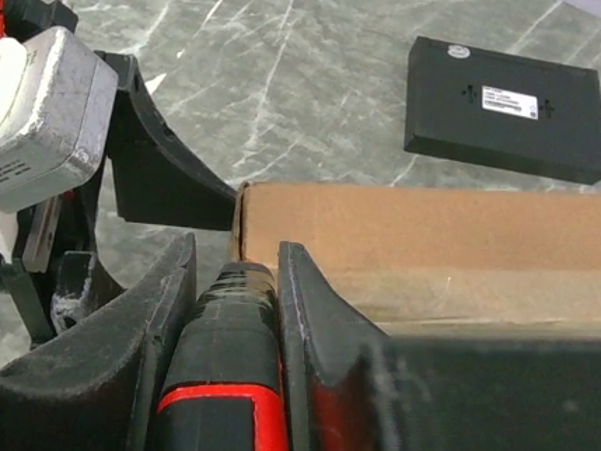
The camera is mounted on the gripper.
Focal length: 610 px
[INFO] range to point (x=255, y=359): 3 in
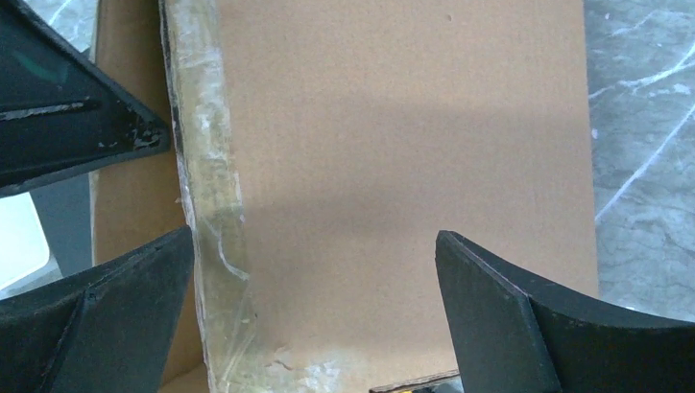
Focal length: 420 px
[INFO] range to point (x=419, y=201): 7 in
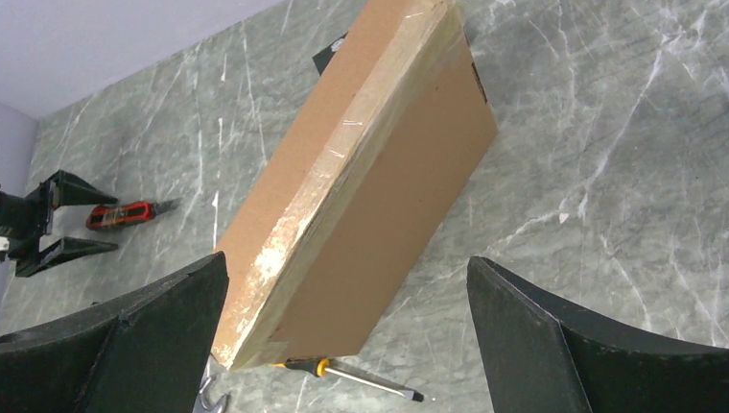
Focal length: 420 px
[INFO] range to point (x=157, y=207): 24 in
